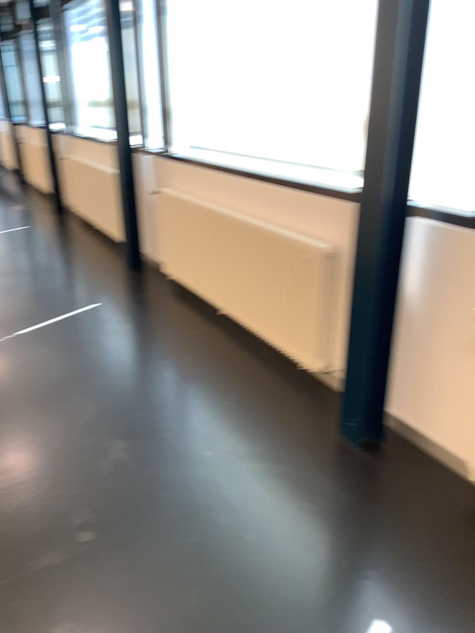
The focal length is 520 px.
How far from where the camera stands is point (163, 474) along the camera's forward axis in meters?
2.36

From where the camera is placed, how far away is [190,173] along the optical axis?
3844 millimetres

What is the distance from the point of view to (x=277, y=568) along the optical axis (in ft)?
6.16

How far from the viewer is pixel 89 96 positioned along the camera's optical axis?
4.83 metres

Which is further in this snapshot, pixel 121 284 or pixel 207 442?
pixel 121 284

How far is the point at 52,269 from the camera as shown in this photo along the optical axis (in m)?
4.96

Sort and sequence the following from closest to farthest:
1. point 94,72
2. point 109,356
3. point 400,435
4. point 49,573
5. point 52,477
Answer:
point 49,573 < point 52,477 < point 400,435 < point 109,356 < point 94,72

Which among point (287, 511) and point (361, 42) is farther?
point (287, 511)

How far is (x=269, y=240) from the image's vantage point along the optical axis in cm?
293

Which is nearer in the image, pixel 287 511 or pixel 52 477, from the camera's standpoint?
pixel 287 511

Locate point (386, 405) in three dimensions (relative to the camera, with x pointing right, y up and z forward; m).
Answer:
(0.73, -0.47, 2.56)

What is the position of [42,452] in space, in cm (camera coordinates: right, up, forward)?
(-93, -68, 251)

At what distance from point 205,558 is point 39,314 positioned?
2708 millimetres

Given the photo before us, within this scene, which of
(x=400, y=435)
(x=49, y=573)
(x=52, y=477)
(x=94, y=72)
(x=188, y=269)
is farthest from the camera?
(x=94, y=72)

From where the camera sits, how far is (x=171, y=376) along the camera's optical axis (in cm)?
321

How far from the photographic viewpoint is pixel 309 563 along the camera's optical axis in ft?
6.23

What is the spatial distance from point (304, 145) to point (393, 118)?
1.19 ft

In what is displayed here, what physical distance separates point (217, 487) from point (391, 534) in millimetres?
729

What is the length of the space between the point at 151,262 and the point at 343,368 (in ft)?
8.31

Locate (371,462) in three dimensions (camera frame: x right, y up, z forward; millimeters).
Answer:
(625, -710, 2436)

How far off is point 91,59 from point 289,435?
3787 millimetres

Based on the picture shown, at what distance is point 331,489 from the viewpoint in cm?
226

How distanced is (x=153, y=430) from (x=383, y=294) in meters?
1.32
